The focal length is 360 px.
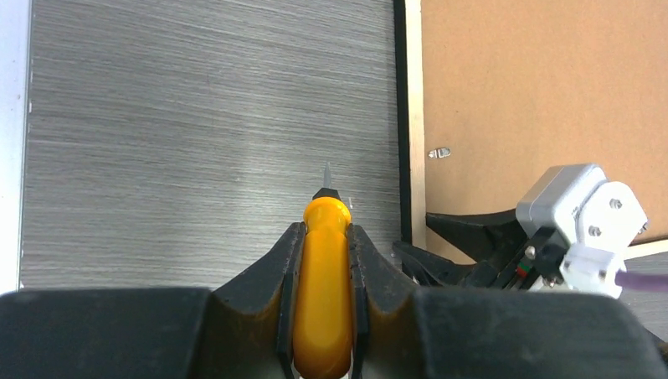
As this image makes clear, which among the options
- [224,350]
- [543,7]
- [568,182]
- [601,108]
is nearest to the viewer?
[224,350]

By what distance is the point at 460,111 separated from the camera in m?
0.35

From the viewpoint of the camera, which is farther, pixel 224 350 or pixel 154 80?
pixel 154 80

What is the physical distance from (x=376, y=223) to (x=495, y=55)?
0.664 feet

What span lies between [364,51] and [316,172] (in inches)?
4.53

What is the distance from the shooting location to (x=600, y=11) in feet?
1.30

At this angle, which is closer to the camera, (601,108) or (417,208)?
(417,208)

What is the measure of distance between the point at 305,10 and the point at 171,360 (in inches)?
12.20

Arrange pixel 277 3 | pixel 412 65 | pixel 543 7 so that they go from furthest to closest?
pixel 543 7 → pixel 412 65 → pixel 277 3

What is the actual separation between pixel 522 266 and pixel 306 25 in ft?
0.80

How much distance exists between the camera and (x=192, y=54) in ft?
0.90

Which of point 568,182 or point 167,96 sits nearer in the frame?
point 568,182

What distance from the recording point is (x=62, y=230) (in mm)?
256

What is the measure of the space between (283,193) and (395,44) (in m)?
0.17

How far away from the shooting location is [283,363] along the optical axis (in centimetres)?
8.7

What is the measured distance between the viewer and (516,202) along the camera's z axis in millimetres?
379

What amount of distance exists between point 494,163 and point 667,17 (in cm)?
30.2

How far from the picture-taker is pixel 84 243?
262 mm

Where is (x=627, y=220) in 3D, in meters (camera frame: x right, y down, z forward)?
(0.147, 0.016, 0.181)

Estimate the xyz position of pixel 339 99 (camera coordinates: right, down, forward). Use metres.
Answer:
(0.005, -0.079, 0.316)

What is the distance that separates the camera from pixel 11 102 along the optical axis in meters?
0.24

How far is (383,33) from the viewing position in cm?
32.3

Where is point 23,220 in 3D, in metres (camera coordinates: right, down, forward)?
(-0.218, 0.021, 0.248)
